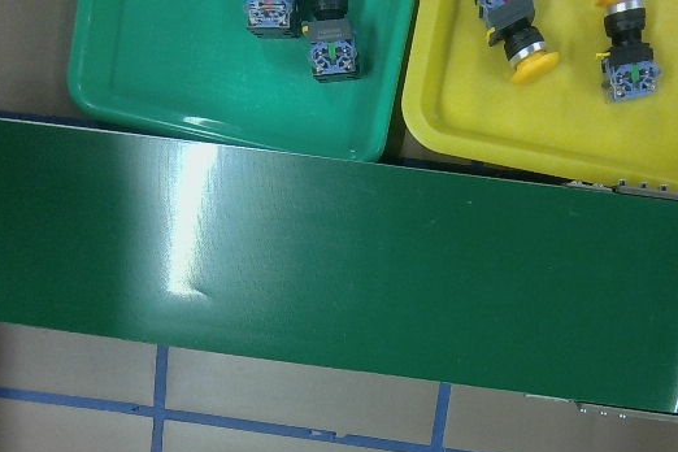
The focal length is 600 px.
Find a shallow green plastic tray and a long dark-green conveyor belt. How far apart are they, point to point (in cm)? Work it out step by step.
Shallow green plastic tray: pixel (159, 65), depth ≈ 48.2 cm
Long dark-green conveyor belt: pixel (534, 288), depth ≈ 42.4 cm
Offset in the image plane ≈ 34.0 cm
Depth offset = 48.2 − 42.4 = 5.8 cm
Total distance = √(offset in the image plane² + depth offset²) = √(34.0² + 5.8²) = 34.5 cm
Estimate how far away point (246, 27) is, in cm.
47.5
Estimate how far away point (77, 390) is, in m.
0.532
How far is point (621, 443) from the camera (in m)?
0.510
